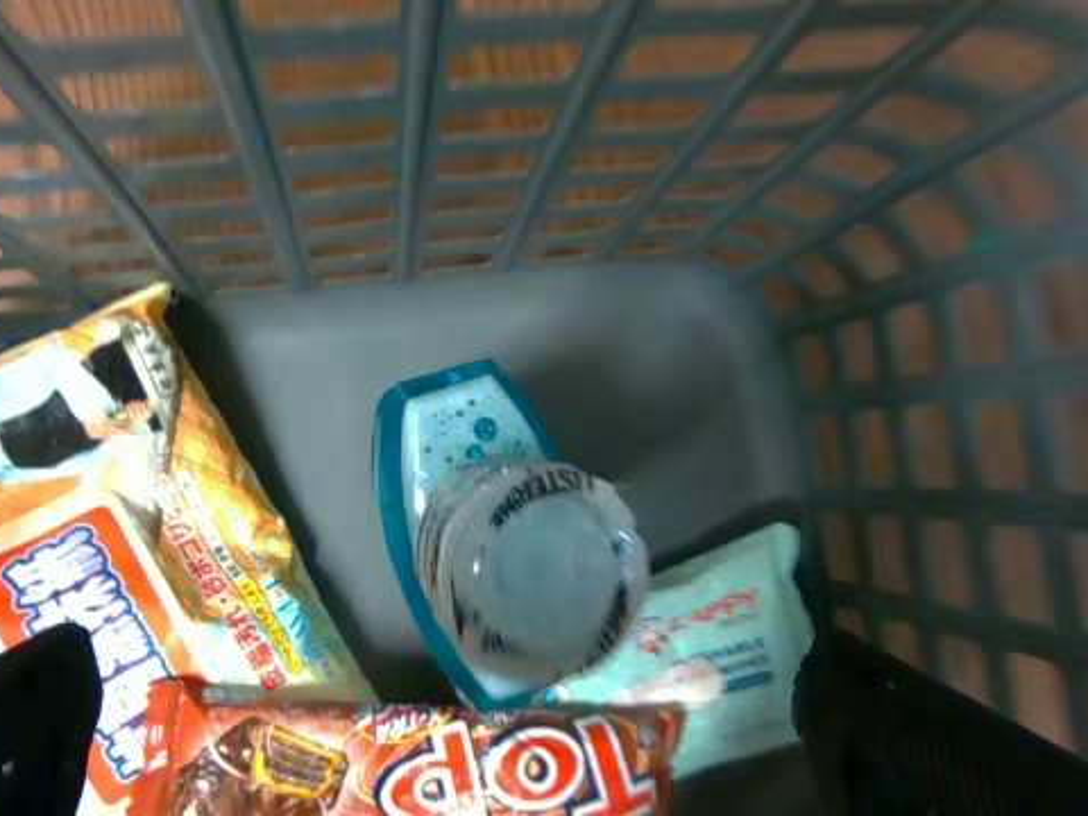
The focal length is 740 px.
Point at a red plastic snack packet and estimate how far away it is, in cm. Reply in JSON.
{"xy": [293, 760], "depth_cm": 21.6}
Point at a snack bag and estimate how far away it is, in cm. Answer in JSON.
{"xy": [46, 502], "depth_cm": 22.8}
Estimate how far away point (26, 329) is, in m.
0.255
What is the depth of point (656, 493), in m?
0.283
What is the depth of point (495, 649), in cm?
10.3
